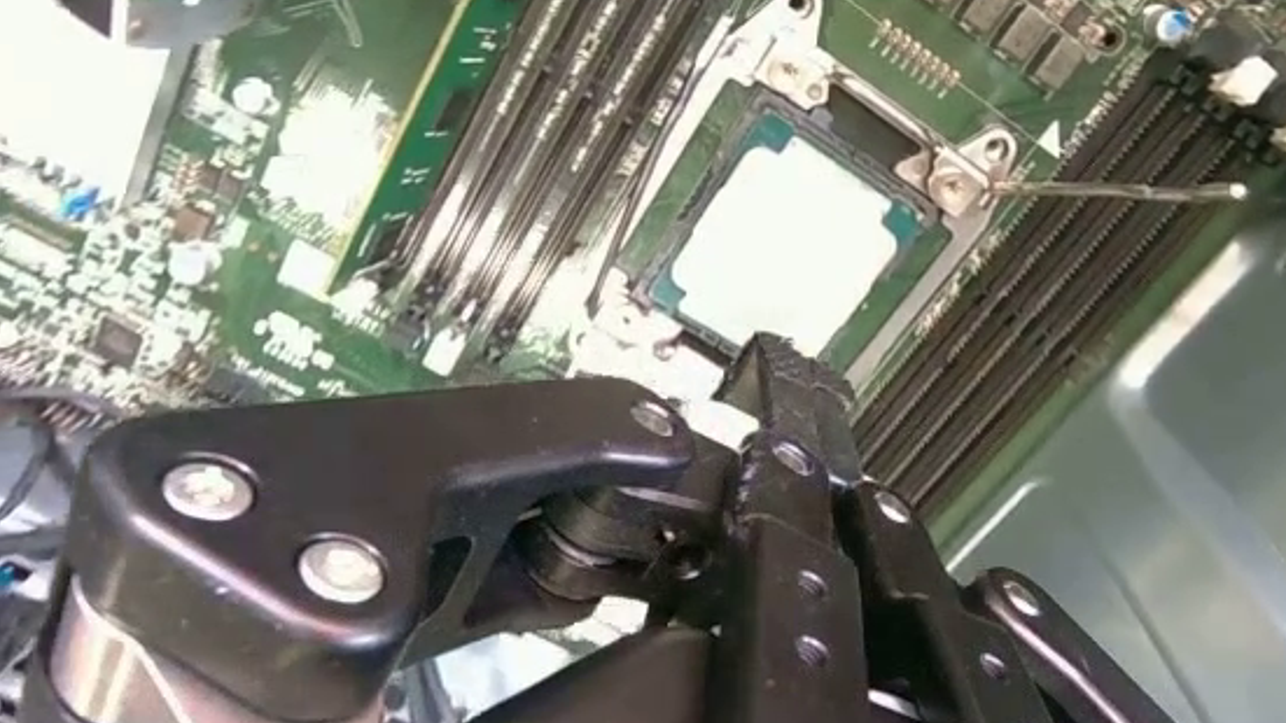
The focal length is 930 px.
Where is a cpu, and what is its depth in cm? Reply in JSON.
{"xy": [785, 246], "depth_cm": 21.9}
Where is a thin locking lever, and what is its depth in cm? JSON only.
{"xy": [1119, 194], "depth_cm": 20.5}
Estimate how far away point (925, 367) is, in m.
0.240
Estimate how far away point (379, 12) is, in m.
0.200
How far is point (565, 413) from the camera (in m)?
0.105
